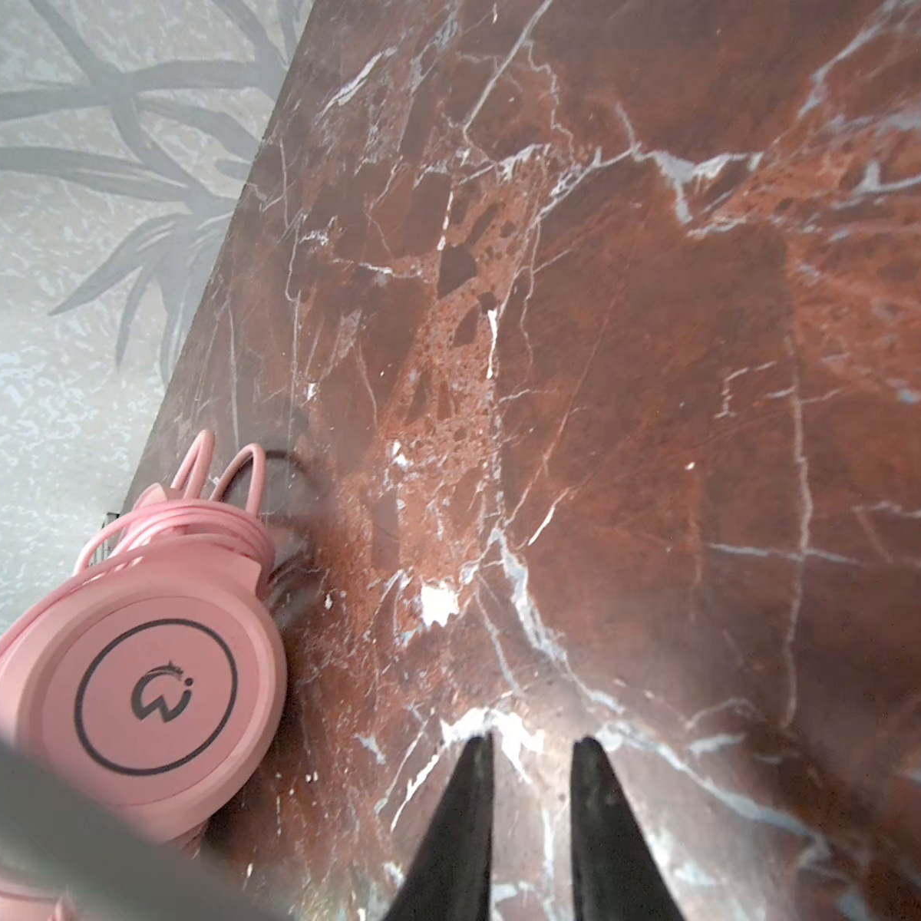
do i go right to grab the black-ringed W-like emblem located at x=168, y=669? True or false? False
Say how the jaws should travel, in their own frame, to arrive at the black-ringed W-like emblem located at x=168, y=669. 138 mm to the left, then 72 mm down, then 88 mm forward
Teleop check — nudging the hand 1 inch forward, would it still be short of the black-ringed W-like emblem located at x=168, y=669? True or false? True
